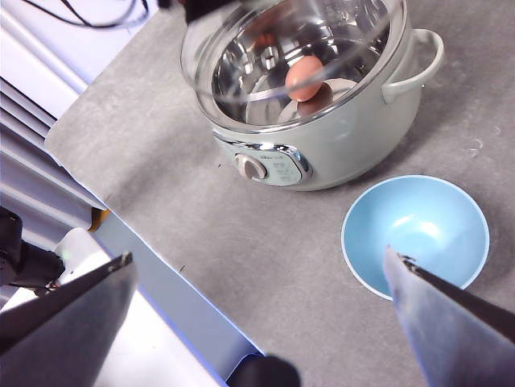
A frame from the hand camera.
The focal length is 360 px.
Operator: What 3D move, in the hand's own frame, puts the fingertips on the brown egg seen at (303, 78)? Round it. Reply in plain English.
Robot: 5 centimetres right, 4 centimetres up and 32 centimetres forward, gripper frame.
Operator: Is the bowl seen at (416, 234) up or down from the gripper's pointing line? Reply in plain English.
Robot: In gripper coordinates, pointing straight at the bowl seen at (416, 234) requires the gripper to move down.
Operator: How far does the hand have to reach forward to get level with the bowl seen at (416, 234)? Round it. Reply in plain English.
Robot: 21 centimetres from the fingertips.
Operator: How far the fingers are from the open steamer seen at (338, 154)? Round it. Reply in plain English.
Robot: I estimate 25 centimetres.
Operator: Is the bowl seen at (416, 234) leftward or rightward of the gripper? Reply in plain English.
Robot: Should be right.
